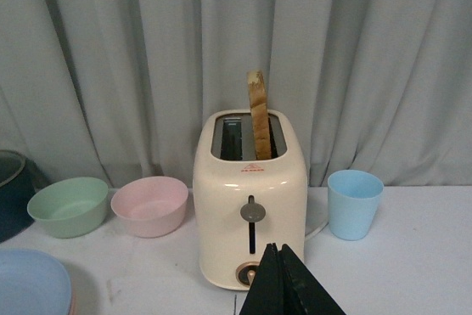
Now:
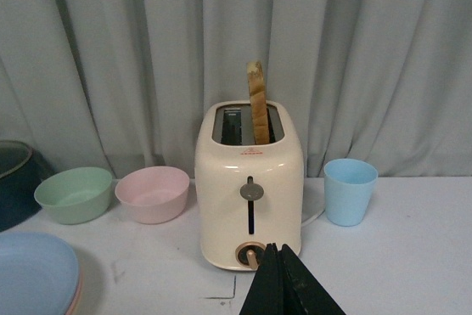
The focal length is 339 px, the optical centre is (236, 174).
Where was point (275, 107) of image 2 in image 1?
[277, 117]
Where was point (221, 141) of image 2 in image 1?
[221, 155]
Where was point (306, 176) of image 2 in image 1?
[309, 187]
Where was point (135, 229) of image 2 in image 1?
[132, 243]
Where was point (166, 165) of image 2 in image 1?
[164, 175]
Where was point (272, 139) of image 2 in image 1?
[274, 152]
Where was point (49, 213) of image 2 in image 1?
[43, 226]
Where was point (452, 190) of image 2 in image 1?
[459, 200]
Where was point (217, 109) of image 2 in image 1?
[217, 118]
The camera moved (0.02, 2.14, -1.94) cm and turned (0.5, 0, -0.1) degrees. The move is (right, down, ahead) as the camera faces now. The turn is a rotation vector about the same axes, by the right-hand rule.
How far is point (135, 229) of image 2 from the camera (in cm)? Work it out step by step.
In image 1: (132, 243)
Lens distortion: small
Without the rotation = (132, 243) rotated by (-0.5, 0, 0.1) degrees = (132, 246)
Parallax in y = 246 - 229 = 17 px
Pixels from centre = 246 - 174 = 72 px
Depth = (focal length × move down - pixels from centre × move ahead) / parallax = (339 × 2.14 - 72 × (-1.94)) / 17 = (725.46 - (-139.68)) / 17 = 865.14 / 17 = 50.9 cm
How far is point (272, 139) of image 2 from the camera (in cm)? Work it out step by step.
In image 1: (274, 152)
Lens distortion: small
Without the rotation = (274, 152) rotated by (-0.5, 0, 0.1) degrees = (274, 155)
Parallax in y = 155 - 139 = 16 px
Pixels from centre = 155 - 174 = -19 px
Depth = (focal length × move down - pixels from centre × move ahead) / parallax = (339 × 2.14 - (-19) × (-1.94)) / 16 = (725.46 - 36.86) / 16 = 688.6 / 16 = 43.0 cm
